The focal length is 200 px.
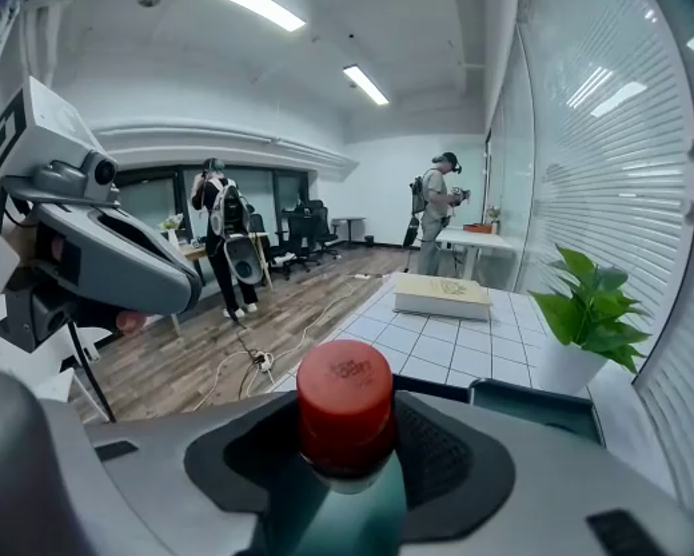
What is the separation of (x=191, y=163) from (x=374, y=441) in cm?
347.9

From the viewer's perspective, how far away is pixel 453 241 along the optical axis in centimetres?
149.2

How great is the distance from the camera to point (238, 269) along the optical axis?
5.643 feet

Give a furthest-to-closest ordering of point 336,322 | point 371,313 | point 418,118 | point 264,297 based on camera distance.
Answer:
1. point 418,118
2. point 264,297
3. point 336,322
4. point 371,313

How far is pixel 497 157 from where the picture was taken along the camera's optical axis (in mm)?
2093

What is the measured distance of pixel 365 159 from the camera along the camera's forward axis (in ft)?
14.414

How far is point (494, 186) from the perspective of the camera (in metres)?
2.292

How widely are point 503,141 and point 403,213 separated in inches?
104.99

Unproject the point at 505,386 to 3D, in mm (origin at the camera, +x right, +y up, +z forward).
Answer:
(152, -102, 148)

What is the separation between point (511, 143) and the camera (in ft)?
4.433

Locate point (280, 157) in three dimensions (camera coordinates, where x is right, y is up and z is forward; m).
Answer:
(-1.098, 2.038, 3.066)

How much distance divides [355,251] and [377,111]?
3313mm

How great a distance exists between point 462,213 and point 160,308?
4.487 m

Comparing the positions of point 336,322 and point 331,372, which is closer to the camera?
point 331,372

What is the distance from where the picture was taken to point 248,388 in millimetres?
1115

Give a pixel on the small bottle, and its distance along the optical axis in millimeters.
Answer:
[343, 402], 66 millimeters

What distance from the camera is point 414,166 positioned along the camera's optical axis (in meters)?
3.915
